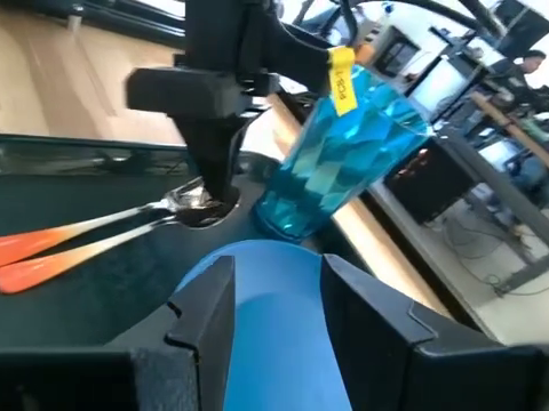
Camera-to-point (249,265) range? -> approximately 0.301 m
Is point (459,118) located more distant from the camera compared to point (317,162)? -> yes
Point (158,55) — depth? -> approximately 0.490 m
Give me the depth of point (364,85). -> approximately 0.317 m
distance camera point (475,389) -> approximately 0.047 m
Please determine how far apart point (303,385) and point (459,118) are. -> approximately 3.330 m
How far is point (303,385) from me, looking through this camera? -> approximately 0.265 m
